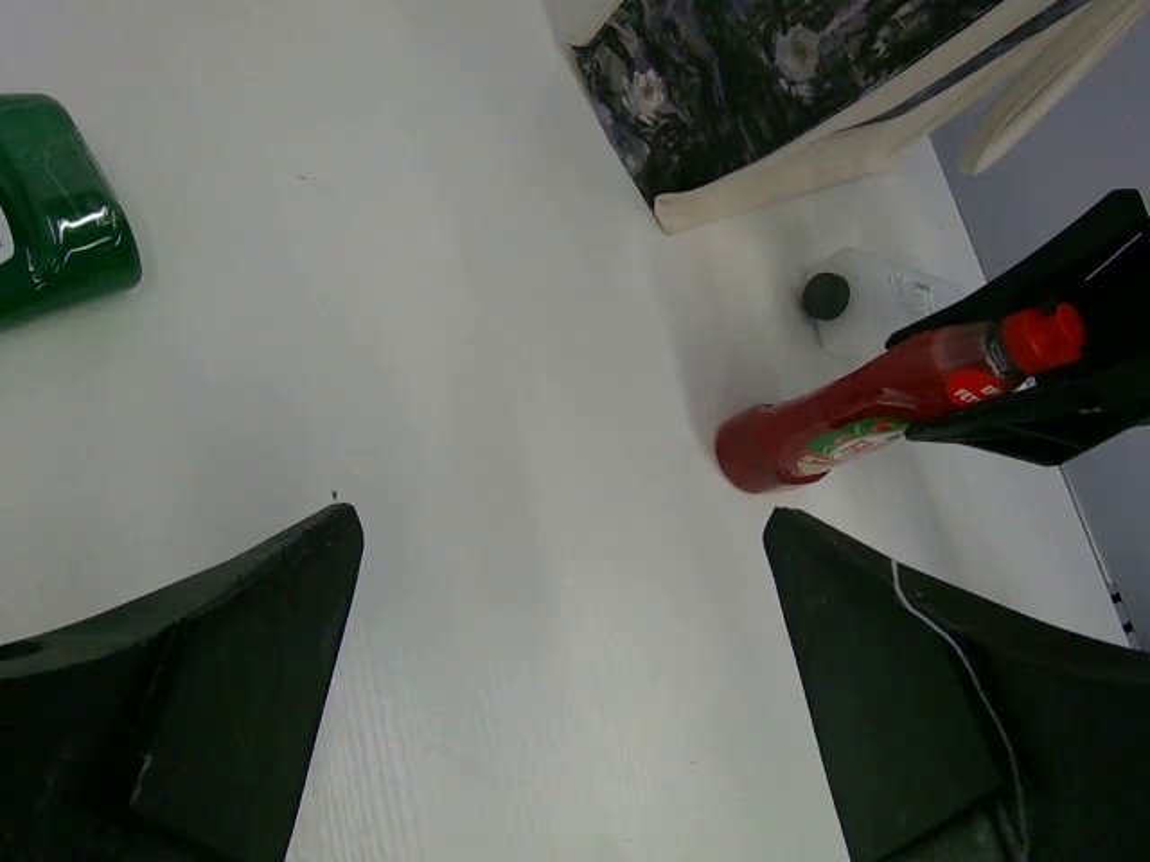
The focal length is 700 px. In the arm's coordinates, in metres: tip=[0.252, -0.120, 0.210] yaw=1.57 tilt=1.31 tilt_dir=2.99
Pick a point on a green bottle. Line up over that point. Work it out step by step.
Green bottle: at (69, 252)
Where the gripper would land: (347, 635)
Error right in the image ~ -0.132 m
Error up in the image ~ 0.127 m
Image right, in the arm's axes = (cos(yaw), sin(yaw)) = (cos(1.57), sin(1.57)) = (0.001, 1.000)
Image up, in the arm's axes = (-sin(yaw), cos(yaw)) = (-1.000, 0.001)
Move = error right * image right + error up * image up = -0.132 * (0.001, 1.000) + 0.127 * (-1.000, 0.001) = (-0.127, -0.132) m
New position = tip + move = (0.252, -0.120) + (-0.127, -0.132) = (0.125, -0.252) m
Length of the move = sqrt((-0.127)**2 + (-0.132)**2) = 0.183 m
Lined up before the move (within 0.02 m)? 0.183 >= 0.02, so no
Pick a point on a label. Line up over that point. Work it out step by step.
Label: at (868, 435)
Where the gripper would land: (347, 635)
Error right in the image ~ 0.247 m
Error up in the image ~ 0.115 m
Image right, in the arm's axes = (cos(yaw), sin(yaw)) = (cos(1.57), sin(1.57)) = (0.001, 1.000)
Image up, in the arm's axes = (-sin(yaw), cos(yaw)) = (-1.000, 0.001)
Move = error right * image right + error up * image up = 0.247 * (0.001, 1.000) + 0.115 * (-1.000, 0.001) = (-0.115, 0.247) m
New position = tip + move = (0.252, -0.120) + (-0.115, 0.247) = (0.137, 0.127) m
Length of the move = sqrt((-0.115)**2 + 0.247**2) = 0.272 m
Lined up before the move (within 0.02 m)? 0.272 >= 0.02, so no
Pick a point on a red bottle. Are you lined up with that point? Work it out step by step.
Red bottle: at (947, 369)
Where the gripper would land: (347, 635)
Error right in the image ~ 0.241 m
Error up in the image ~ 0.129 m
Image right, in the arm's axes = (cos(yaw), sin(yaw)) = (cos(1.57), sin(1.57)) = (0.001, 1.000)
Image up, in the arm's axes = (-sin(yaw), cos(yaw)) = (-1.000, 0.001)
Move = error right * image right + error up * image up = 0.241 * (0.001, 1.000) + 0.129 * (-1.000, 0.001) = (-0.129, 0.241) m
New position = tip + move = (0.252, -0.120) + (-0.129, 0.241) = (0.123, 0.121) m
Length of the move = sqrt((-0.129)**2 + 0.241**2) = 0.273 m
Lined up (within 0.02 m)? 0.273 >= 0.02, so no
